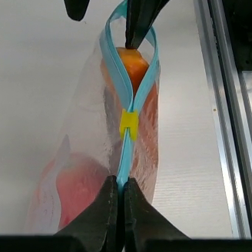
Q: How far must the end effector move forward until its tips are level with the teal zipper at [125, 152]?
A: 0.8 centimeters.
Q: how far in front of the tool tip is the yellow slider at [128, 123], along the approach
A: 2.4 centimeters.
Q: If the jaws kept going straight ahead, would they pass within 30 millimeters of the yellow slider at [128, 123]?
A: Yes.
